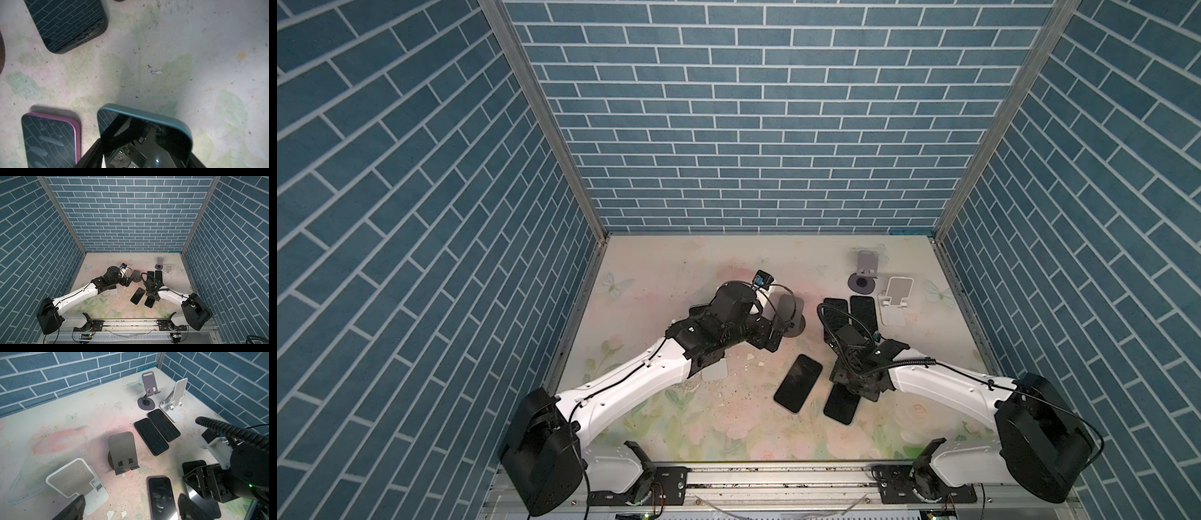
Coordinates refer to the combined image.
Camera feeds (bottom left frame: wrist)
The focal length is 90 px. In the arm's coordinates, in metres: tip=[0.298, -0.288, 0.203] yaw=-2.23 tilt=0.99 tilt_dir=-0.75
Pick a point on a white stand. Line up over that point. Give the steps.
White stand: pixel (73, 479)
Where the gripper would land: (122, 497)
Gap right in the picture ~ -0.100 m
Gap up in the picture ~ 0.028 m
Picture right, in the arm's axes = (cos(yaw), sin(yaw)) = (cos(-2.23), sin(-2.23)) = (-0.612, -0.790)
Picture up, in the arm's axes = (-sin(yaw), cos(yaw)) = (0.790, -0.612)
Move = gap right * picture right + gap up * picture up = -0.100 * (-0.612, -0.790) + 0.028 * (0.790, -0.612) = (0.083, 0.062) m
New position = tip + move = (0.298, -0.288) + (0.083, 0.062) = (0.381, -0.226) m
Length of the move = sqrt(0.083**2 + 0.062**2) = 0.104 m
Lined up already (within 0.02 m)? 0.104 >= 0.02, so no
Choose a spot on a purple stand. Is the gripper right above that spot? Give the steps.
Purple stand: pixel (150, 385)
Where the gripper would land: (122, 497)
Gap right in the picture ~ 0.090 m
Gap up in the picture ~ 0.363 m
Picture right, in the arm's axes = (cos(yaw), sin(yaw)) = (cos(-2.23), sin(-2.23)) = (-0.612, -0.790)
Picture up, in the arm's axes = (-sin(yaw), cos(yaw)) = (0.790, -0.612)
Move = gap right * picture right + gap up * picture up = 0.090 * (-0.612, -0.790) + 0.363 * (0.790, -0.612) = (0.232, -0.293) m
New position = tip + move = (0.298, -0.288) + (0.232, -0.293) = (0.530, -0.581) m
Length of the move = sqrt(0.232**2 + (-0.293)**2) = 0.374 m
Lined up (within 0.02 m)? 0.374 >= 0.02, so no
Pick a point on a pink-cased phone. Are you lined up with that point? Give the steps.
Pink-cased phone: pixel (160, 495)
Where the gripper would land: (122, 497)
Gap right in the picture ~ 0.105 m
Gap up in the picture ~ 0.004 m
Picture right, in the arm's axes = (cos(yaw), sin(yaw)) = (cos(-2.23), sin(-2.23)) = (-0.612, -0.790)
Picture up, in the arm's axes = (-sin(yaw), cos(yaw)) = (0.790, -0.612)
Move = gap right * picture right + gap up * picture up = 0.105 * (-0.612, -0.790) + 0.004 * (0.790, -0.612) = (-0.061, -0.085) m
New position = tip + move = (0.298, -0.288) + (-0.061, -0.085) = (0.237, -0.373) m
Length of the move = sqrt((-0.061)**2 + (-0.085)**2) = 0.105 m
Lined up (within 0.02 m)? 0.105 >= 0.02, so no
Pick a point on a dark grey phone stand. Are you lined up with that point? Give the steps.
Dark grey phone stand: pixel (122, 452)
Where the gripper would land: (122, 497)
Gap right in the picture ~ -0.008 m
Gap up in the picture ~ 0.095 m
Picture right, in the arm's axes = (cos(yaw), sin(yaw)) = (cos(-2.23), sin(-2.23)) = (-0.612, -0.790)
Picture up, in the arm's axes = (-sin(yaw), cos(yaw)) = (0.790, -0.612)
Move = gap right * picture right + gap up * picture up = -0.008 * (-0.612, -0.790) + 0.095 * (0.790, -0.612) = (0.080, -0.052) m
New position = tip + move = (0.298, -0.288) + (0.080, -0.052) = (0.378, -0.340) m
Length of the move = sqrt(0.080**2 + (-0.052)**2) = 0.095 m
Lined up (within 0.02 m)? 0.095 >= 0.02, so no
